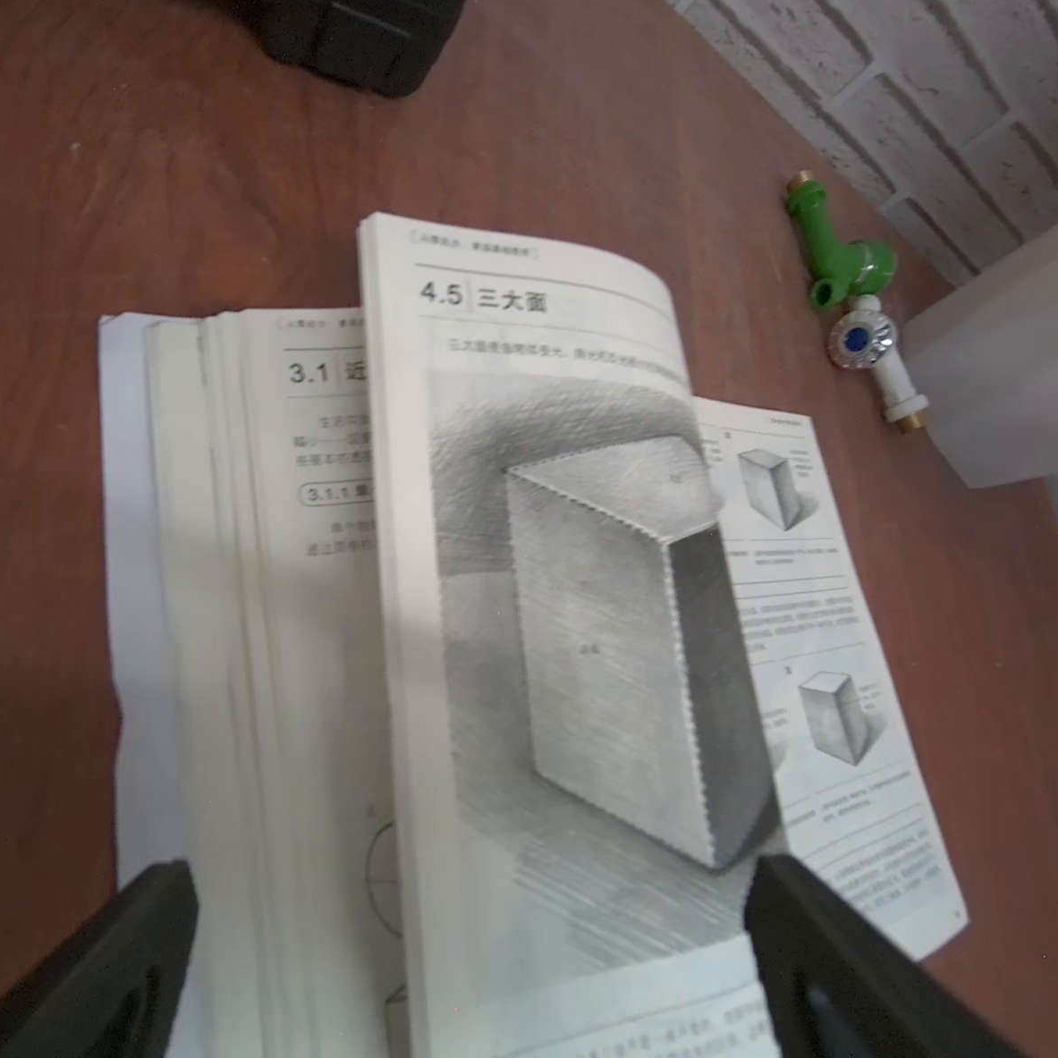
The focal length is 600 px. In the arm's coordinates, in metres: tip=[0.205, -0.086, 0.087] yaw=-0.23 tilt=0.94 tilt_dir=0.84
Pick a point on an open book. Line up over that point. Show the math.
Open book: at (562, 588)
Where the gripper would land: (407, 846)
Error right in the image ~ 0.037 m
Error up in the image ~ 0.051 m
Image right, in the arm's axes = (cos(yaw), sin(yaw)) = (cos(-0.23), sin(-0.23)) = (0.974, -0.228)
Image up, in the arm's axes = (-sin(yaw), cos(yaw)) = (0.228, 0.974)
Move = error right * image right + error up * image up = 0.037 * (0.974, -0.228) + 0.051 * (0.228, 0.974) = (0.048, 0.041) m
Goal = tip + move = (0.205, -0.086) + (0.048, 0.041) = (0.253, -0.045) m
Distance to move = sqrt(0.048**2 + 0.041**2) = 0.063 m
Lined up already (within 0.02 m)? 0.063 >= 0.02, so no
